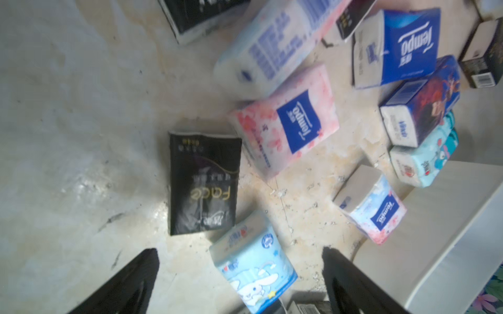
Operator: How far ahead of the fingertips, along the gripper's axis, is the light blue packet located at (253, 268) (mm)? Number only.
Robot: 23
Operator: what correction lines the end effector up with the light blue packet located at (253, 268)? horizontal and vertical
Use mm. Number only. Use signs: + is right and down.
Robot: [7, 46]
